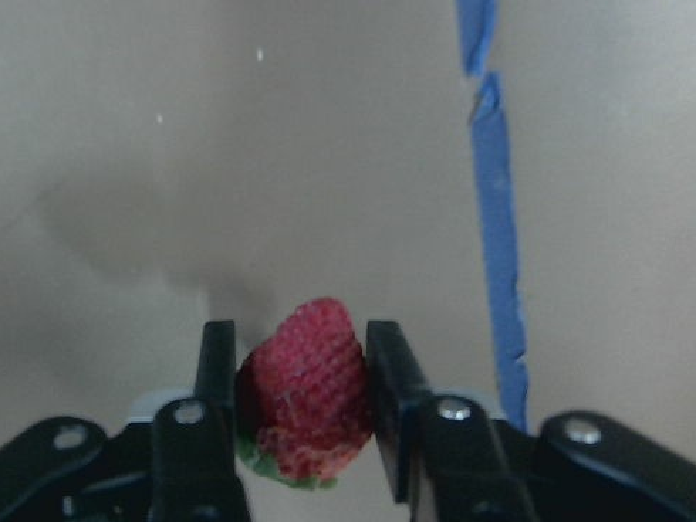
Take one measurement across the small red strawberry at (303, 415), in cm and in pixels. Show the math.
True size: about 4.0 cm
Edges: (300, 307), (306, 487)
Size in pixels = sqrt((306 - 300)^2 + (487 - 307)^2) = 180 px
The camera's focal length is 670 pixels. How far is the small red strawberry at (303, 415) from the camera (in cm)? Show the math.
Distance = focal length * true size / size in pixels = 670 * 4.0 / 180 = 14.9 cm
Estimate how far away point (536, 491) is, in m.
0.10
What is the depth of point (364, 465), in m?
0.19
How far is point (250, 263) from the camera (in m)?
0.16
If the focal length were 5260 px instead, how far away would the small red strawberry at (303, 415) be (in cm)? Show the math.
Distance = focal length * true size / size in pixels = 5260 * 4.0 / 180 = 116.9 cm
